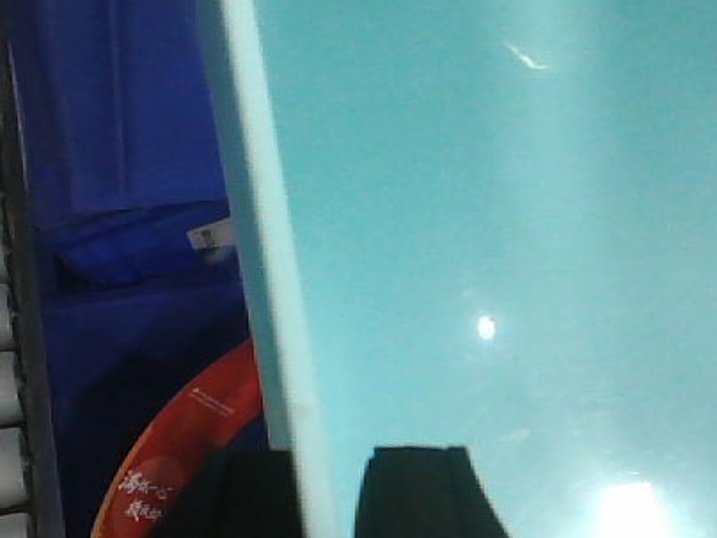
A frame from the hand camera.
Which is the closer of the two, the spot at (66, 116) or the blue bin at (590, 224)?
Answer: The blue bin at (590, 224) is closest.
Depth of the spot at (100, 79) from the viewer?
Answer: Approximately 38.7 cm.
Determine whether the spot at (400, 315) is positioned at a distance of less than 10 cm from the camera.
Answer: No.
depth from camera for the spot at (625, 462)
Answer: Estimated at 21.2 cm.
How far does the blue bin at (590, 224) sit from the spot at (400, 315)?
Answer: The distance is about 5.5 cm.
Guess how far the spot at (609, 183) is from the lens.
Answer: Around 22.6 cm.
